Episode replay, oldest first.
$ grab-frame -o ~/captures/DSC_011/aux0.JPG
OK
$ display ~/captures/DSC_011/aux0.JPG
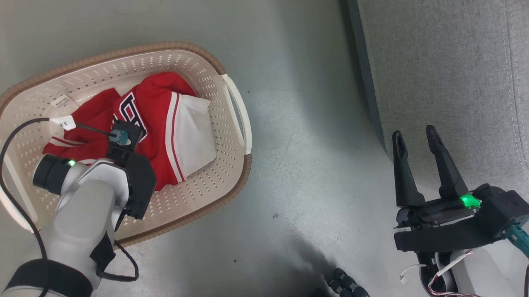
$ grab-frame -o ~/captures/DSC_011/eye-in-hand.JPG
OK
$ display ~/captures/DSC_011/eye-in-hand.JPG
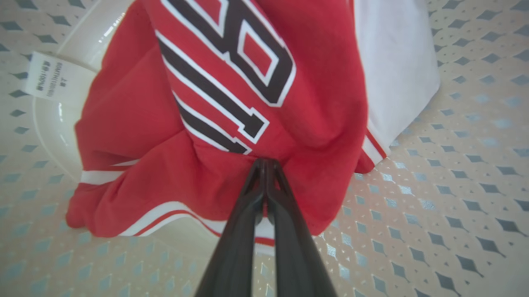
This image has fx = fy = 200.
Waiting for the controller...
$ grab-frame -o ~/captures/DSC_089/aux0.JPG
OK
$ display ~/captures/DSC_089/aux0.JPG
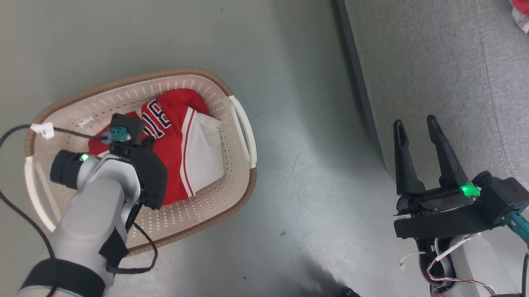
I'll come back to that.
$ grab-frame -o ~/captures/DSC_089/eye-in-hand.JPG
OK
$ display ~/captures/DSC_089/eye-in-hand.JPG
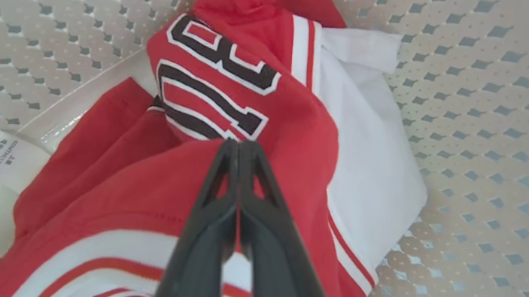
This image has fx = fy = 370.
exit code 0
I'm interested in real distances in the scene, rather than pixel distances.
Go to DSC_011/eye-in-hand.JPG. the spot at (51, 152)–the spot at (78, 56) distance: 7.1cm
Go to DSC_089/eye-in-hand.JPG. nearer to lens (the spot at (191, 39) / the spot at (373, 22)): The spot at (191, 39)
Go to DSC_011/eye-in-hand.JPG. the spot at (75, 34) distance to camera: 12.3cm
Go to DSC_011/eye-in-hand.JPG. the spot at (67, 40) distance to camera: 12.3cm
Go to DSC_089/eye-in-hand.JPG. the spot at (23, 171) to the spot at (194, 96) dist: 12.4cm
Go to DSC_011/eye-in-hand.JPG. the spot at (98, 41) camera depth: 13.1cm
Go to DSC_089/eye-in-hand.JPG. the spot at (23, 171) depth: 20.3cm
